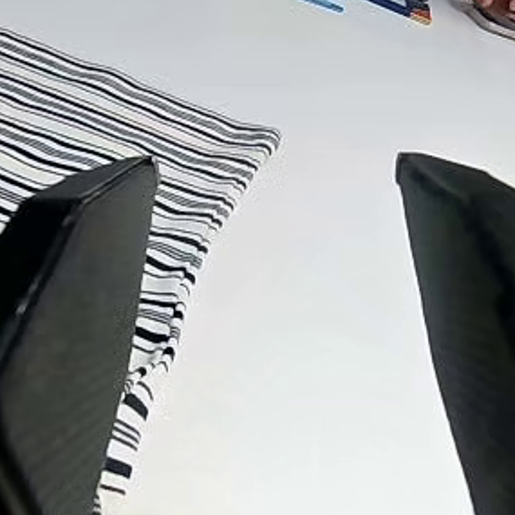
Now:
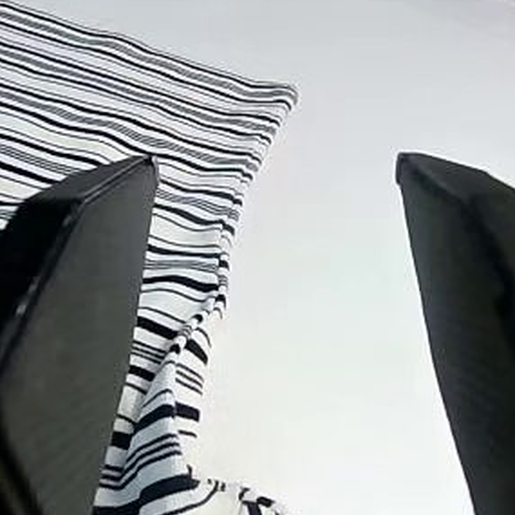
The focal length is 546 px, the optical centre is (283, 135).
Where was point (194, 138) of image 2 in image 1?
[170, 179]
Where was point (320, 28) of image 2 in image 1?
[315, 69]
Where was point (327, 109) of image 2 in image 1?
[310, 155]
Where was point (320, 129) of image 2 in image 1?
[300, 176]
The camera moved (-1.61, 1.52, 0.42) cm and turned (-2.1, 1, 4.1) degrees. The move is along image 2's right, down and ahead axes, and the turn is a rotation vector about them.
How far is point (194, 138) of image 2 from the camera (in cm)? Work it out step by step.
Match in image 1: (170, 179)
Lens distortion: small
Without the rotation = (170, 179) rotated by (2.1, -1, -4.1) degrees = (163, 167)
Shift in x = 163 - 194 = -31 px
Pixels from centre = 163 - 283 = -120 px
Depth = (focal length · move right - pixels from centre · move ahead) / shift = (546 · (-1.61) - (-120) · 0.42) / (-31) = (-879.06 - (-50.4)) / (-31) = -828.66 / (-31) = 26.7 cm
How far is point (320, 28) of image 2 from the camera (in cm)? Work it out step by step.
Match in image 1: (315, 69)
Lens distortion: small
Without the rotation = (315, 69) rotated by (2.1, -1, -4.1) degrees = (300, 47)
Shift in x = 300 - 320 = -20 px
Pixels from centre = 300 - 283 = 17 px
Depth = (focal length · move right - pixels from centre · move ahead) / shift = (546 · (-1.61) - 17 · 0.42) / (-20) = (-879.06 - 7.14) / (-20) = -886.2 / (-20) = 44.3 cm
